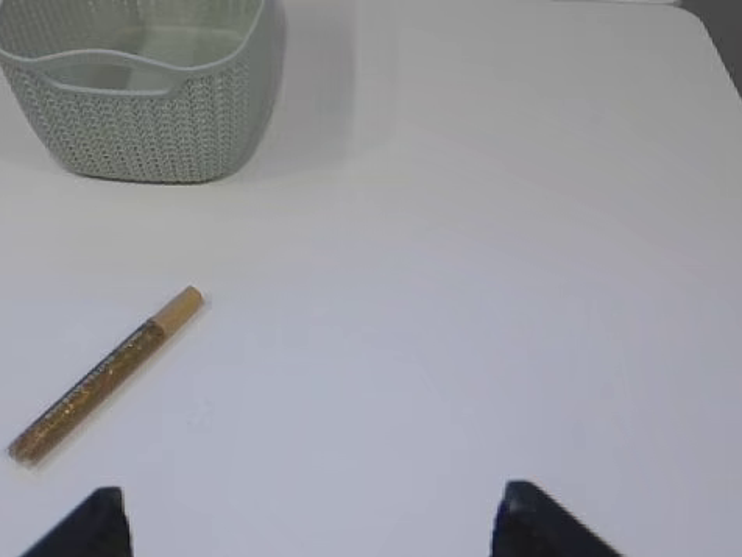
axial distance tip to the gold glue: 25.2 cm
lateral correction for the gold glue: left
